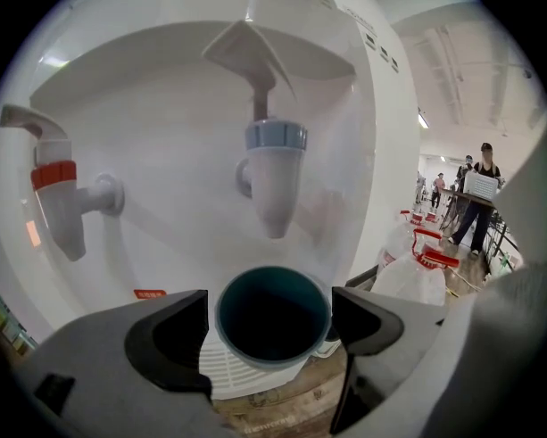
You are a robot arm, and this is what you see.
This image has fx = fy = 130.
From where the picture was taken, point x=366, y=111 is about 9 centimeters away.
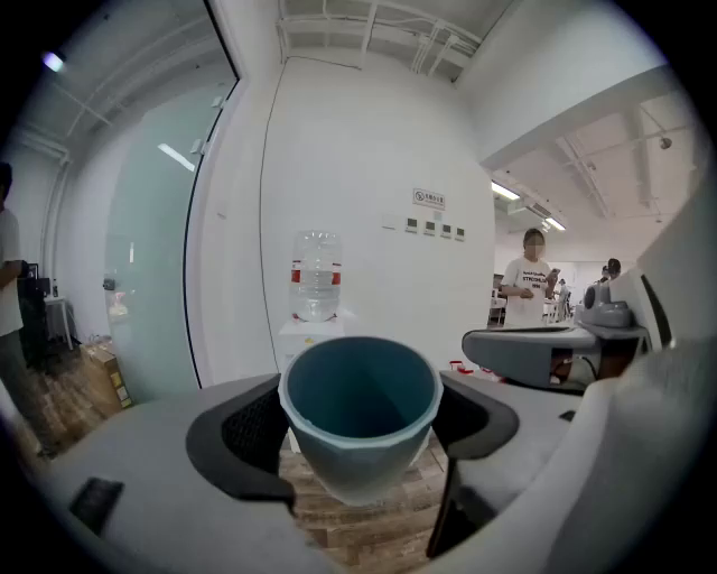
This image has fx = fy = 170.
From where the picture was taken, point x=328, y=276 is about 80 centimeters away.
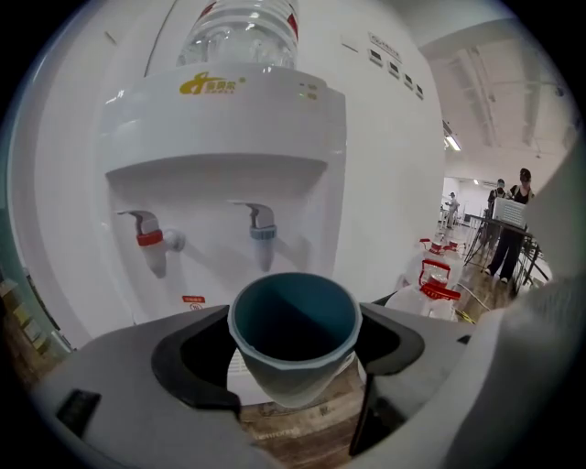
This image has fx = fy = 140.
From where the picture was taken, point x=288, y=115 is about 11 centimeters away.
